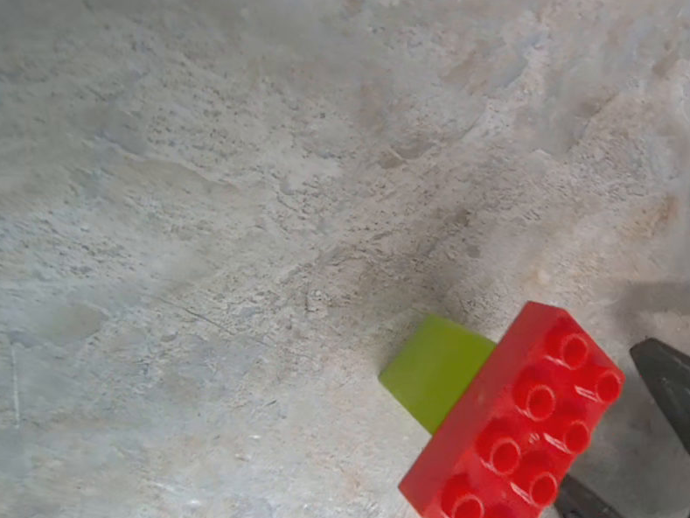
Query: Report the depth value at the spot at pixel x=64, y=30. Measure in mm. Answer in JSON.
Result: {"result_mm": 191}
Query: Report the depth value at the spot at pixel x=318, y=108. Measure in mm. Answer in JSON.
Result: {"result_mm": 205}
Query: Report the depth value at the spot at pixel x=278, y=311. Measure in mm. Answer in JSON.
Result: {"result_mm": 209}
Query: Report the depth value at the spot at pixel x=277, y=319. Measure in mm. Answer in JSON.
Result: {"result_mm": 209}
